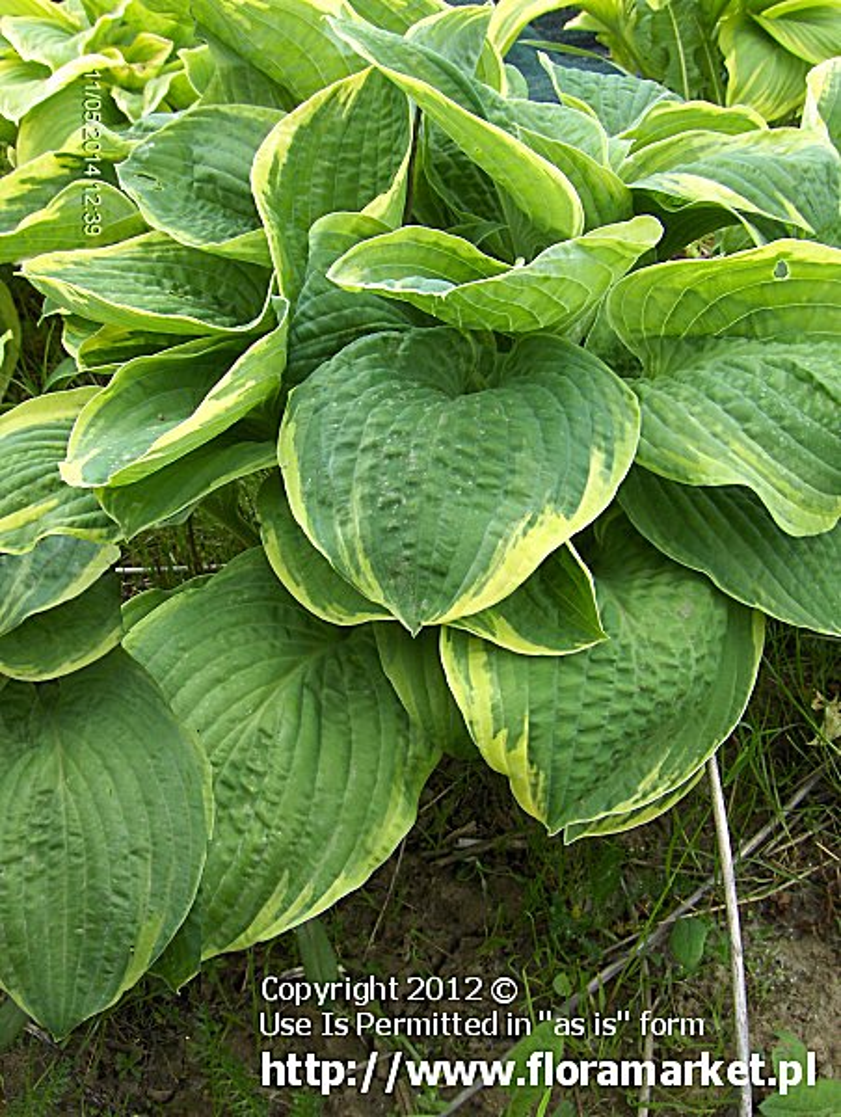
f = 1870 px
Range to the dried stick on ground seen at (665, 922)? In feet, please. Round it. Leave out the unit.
5
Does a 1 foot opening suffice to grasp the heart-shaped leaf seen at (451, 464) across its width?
Yes.
